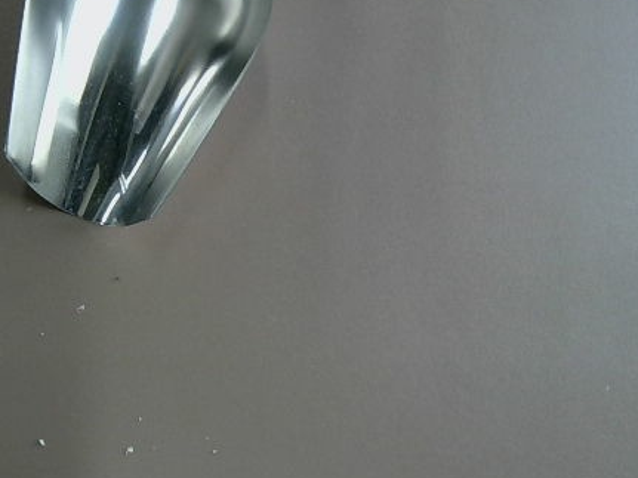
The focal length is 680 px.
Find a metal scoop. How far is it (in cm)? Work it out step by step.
Location: (139, 54)
Endpoints: (19, 45), (243, 75)
Size in the image = sqrt((243 - 19)**2 + (75 - 45)**2) = 226 px
Actual size ~ 9.2 cm
Distance from the camera = focal length * actual size / size in the image = 680 * 9.2 / 226 = 27.7 cm
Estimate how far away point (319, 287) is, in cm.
31.2
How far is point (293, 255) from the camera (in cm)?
31.2
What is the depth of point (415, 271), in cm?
31.4
